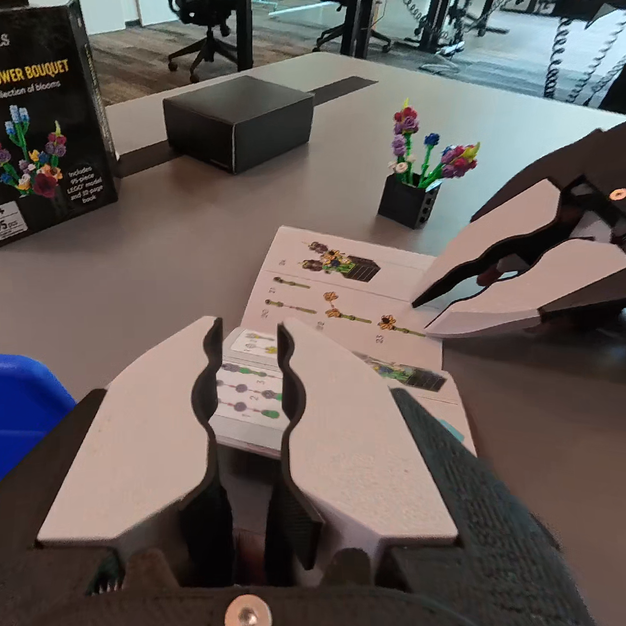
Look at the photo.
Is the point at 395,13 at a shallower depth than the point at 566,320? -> no
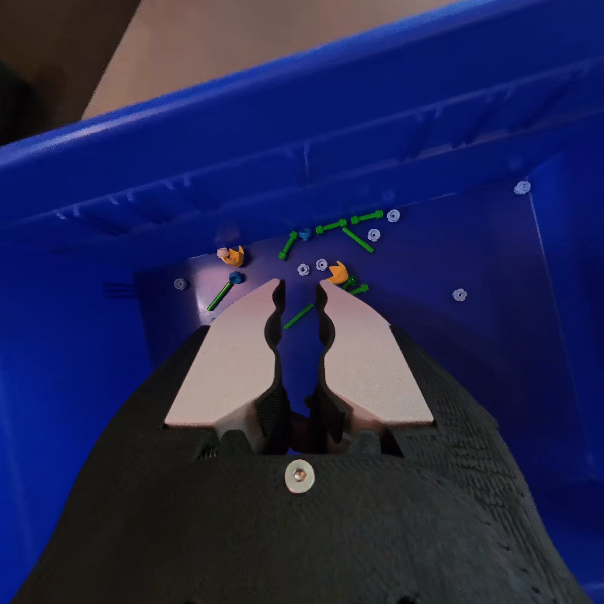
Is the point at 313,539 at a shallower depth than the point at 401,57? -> yes
